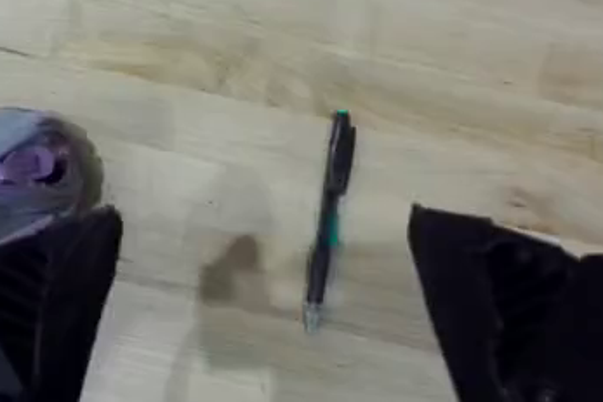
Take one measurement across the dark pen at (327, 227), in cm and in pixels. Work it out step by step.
Physical size ~ 14.6 cm
Opposite edges: (310, 330), (347, 112)
Size in pixels = sqrt((347 - 310)**2 + (330 - 112)**2) = 221 px
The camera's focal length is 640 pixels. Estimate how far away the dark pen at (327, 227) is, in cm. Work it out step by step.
Distance from the camera = focal length * physical size / size in pixels = 640 * 14.6 / 221 = 42.3 cm
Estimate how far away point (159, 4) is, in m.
0.45
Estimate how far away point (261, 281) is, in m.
0.42
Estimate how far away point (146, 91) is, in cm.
43.8
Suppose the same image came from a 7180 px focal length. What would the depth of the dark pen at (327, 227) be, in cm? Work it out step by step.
Distance from the camera = focal length * physical size / size in pixels = 7180 * 14.6 / 221 = 474.3 cm
